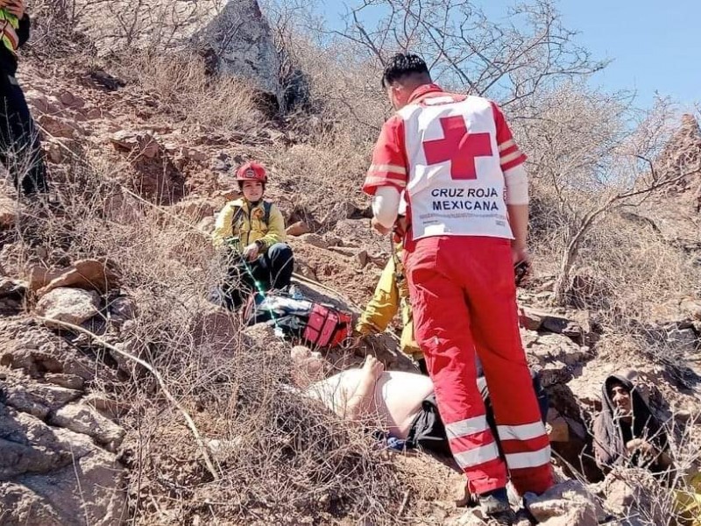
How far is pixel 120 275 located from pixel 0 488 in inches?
56.1

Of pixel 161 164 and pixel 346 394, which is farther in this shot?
pixel 161 164

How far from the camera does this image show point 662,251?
704 centimetres

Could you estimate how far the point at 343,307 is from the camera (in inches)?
195

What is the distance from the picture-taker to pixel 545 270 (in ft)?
21.9

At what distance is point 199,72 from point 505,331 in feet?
22.1

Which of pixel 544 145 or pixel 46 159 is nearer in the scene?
pixel 46 159

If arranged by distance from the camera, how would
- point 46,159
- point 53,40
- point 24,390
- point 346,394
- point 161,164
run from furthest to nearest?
point 53,40 → point 161,164 → point 46,159 → point 346,394 → point 24,390

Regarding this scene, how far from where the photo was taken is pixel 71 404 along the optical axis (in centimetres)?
246

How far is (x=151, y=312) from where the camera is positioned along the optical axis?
2.92 meters

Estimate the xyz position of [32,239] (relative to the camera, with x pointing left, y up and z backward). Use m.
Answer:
(1.70, 0.12, -3.41)

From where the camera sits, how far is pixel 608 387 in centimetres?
412

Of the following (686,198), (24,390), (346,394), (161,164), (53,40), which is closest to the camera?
(24,390)

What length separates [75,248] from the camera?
132 inches

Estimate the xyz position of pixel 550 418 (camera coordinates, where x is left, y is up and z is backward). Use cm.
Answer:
(-133, -103, -424)

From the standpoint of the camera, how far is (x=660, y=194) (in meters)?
7.12

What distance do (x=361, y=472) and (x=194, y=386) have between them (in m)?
0.76

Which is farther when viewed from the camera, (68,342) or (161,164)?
(161,164)

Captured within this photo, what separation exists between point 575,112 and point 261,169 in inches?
171

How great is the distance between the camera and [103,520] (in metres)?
2.09

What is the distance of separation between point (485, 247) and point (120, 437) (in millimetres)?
1568

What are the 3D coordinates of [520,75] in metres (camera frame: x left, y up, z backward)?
(-1.86, 2.06, -7.02)

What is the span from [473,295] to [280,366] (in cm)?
103
